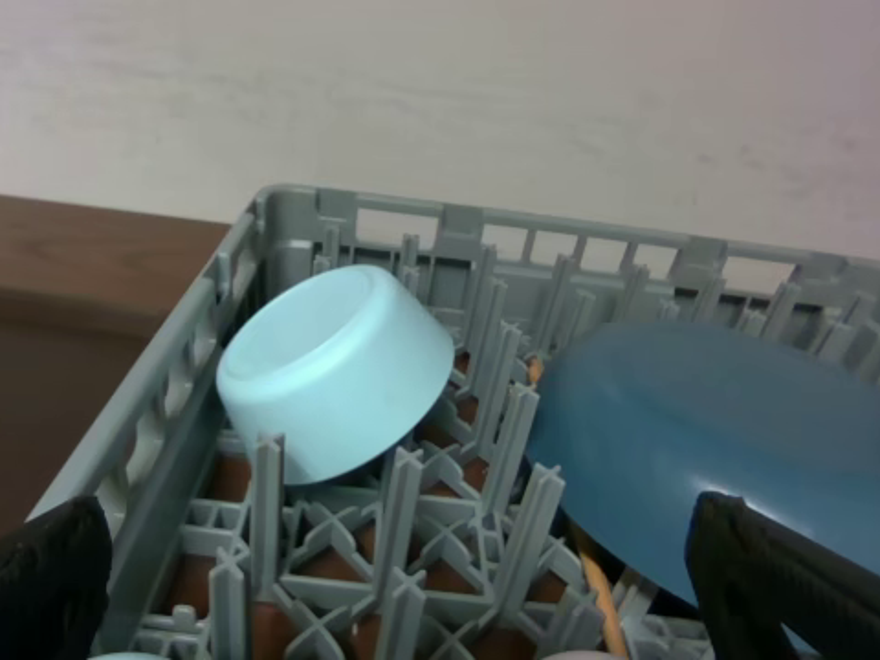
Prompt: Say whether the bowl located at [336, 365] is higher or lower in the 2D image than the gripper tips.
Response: higher

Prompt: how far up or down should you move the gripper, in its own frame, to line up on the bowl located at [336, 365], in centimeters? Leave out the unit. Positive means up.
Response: -4.3

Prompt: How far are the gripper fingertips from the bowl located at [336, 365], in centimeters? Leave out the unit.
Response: 14.8

